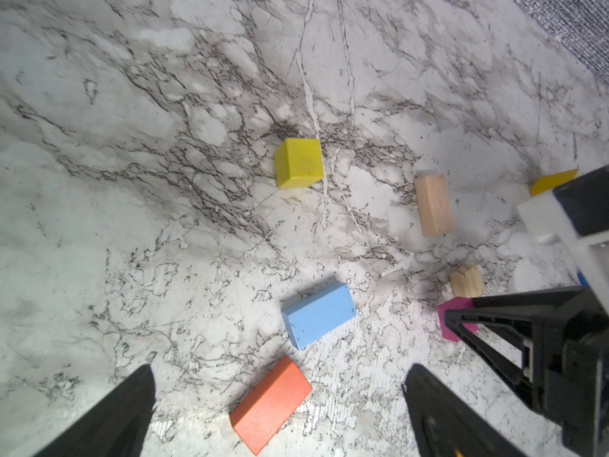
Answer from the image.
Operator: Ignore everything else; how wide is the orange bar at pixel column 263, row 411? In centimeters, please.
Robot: 3.2 cm
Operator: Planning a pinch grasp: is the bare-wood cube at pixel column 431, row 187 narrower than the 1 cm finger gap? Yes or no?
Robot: no
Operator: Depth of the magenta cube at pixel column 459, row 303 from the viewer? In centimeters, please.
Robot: 23.8 cm
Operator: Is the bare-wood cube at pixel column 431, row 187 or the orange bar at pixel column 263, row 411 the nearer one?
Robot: the orange bar
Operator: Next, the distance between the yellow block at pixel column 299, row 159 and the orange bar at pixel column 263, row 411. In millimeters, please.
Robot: 179 mm
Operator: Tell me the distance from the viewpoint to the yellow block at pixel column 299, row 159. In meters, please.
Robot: 0.197 m
